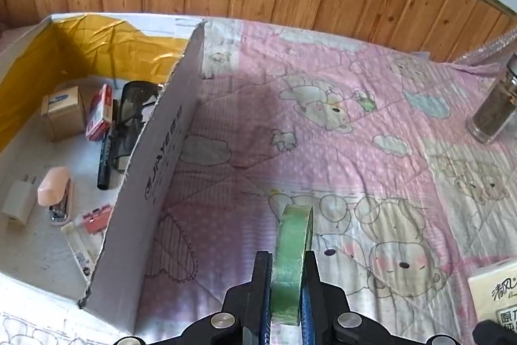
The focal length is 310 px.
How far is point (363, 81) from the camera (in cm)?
50.3
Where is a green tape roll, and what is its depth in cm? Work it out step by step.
Location: (293, 255)
Edge pixels: (272, 262), (302, 266)
Apparent span = sqrt((302 - 272)^2 + (266 - 262)^2) = 30 px
Actual span ≈ 1.0 cm
Depth = focal length * actual span / apparent span = 310 * 1.0 / 30 = 10.3 cm
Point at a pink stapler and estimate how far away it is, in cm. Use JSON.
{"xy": [55, 190], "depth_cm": 23.1}
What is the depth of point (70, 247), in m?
0.240
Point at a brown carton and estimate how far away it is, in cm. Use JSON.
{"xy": [63, 110], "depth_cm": 28.2}
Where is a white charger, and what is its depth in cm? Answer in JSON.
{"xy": [19, 200], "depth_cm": 23.0}
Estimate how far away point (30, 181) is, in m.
0.264
